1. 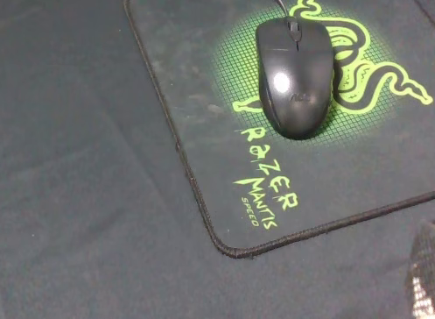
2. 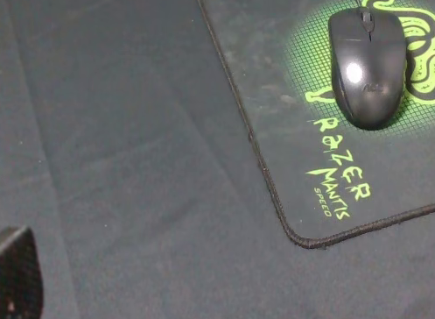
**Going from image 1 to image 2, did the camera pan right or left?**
left

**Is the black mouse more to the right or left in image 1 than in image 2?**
left

